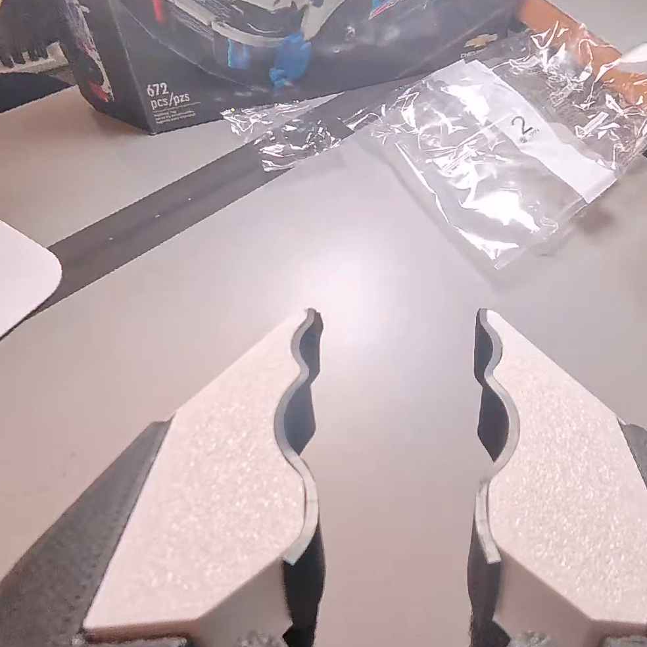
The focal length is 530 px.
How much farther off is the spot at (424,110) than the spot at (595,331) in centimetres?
Approximately 9.1 centimetres.

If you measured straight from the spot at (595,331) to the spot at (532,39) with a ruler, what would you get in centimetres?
33.2 centimetres

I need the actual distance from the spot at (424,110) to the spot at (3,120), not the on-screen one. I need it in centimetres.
Approximately 36.3 centimetres.

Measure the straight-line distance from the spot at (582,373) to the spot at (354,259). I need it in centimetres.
20.6 centimetres or so.

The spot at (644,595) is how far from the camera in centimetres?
Around 5.8 centimetres.

